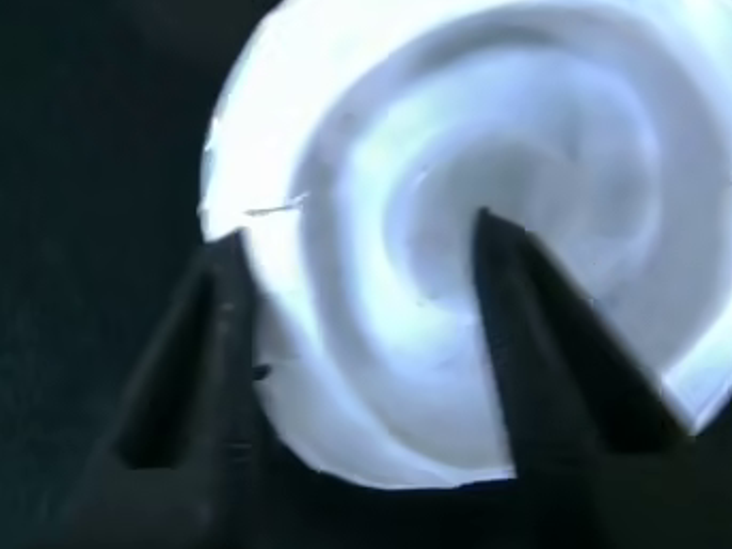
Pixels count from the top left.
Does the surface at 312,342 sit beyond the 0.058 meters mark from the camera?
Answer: Yes
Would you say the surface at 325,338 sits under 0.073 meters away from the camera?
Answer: No
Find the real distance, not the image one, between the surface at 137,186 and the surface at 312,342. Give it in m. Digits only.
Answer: 0.046
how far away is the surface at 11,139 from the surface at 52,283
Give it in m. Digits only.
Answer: 0.030
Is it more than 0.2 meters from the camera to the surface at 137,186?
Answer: No
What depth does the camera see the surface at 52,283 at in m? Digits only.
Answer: 0.136
